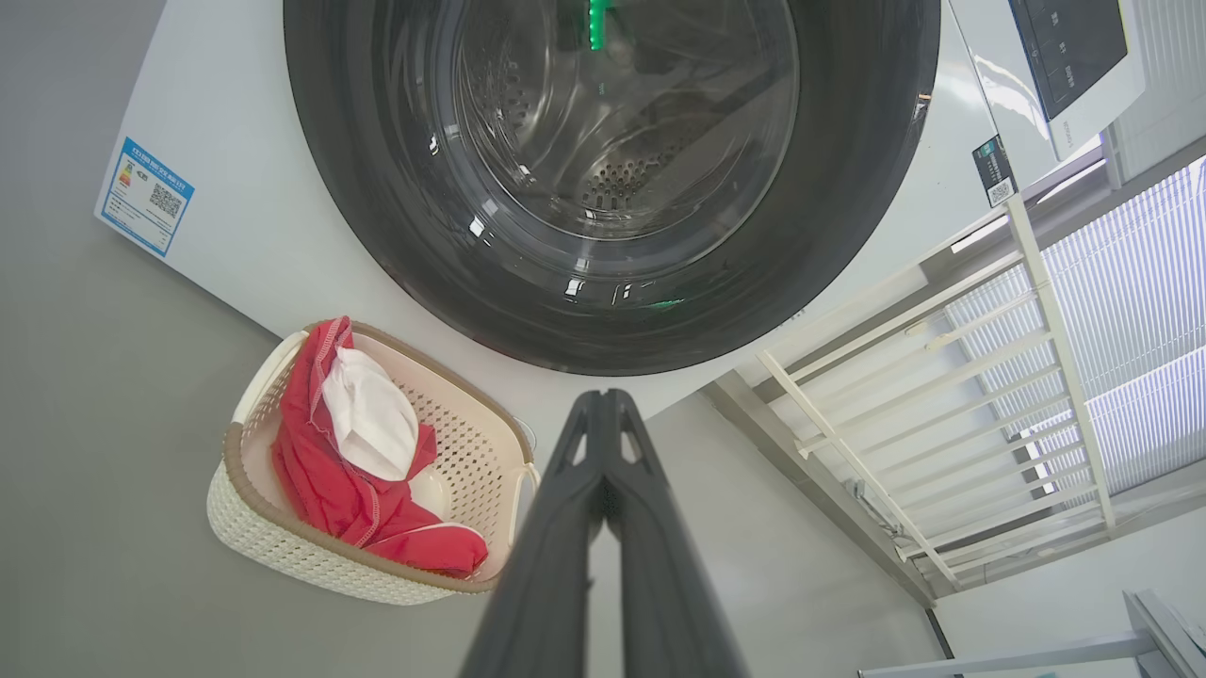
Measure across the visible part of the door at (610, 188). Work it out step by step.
Physical span ≈ 47.6 cm
Edge pixels: (328, 188), (898, 188)
Span in the image = 898 − 328 = 570 px
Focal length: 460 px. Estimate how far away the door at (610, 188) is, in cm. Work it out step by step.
Depth = focal length × physical span ÷ span in the image = 460 × 47.6 ÷ 570 = 38.4 cm
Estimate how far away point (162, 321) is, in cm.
45.1
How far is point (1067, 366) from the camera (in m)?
1.411
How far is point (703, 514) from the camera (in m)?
1.110
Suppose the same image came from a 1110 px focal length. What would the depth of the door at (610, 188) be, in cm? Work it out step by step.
Depth = focal length × physical span ÷ span in the image = 1110 × 47.6 ÷ 570 = 92.7 cm
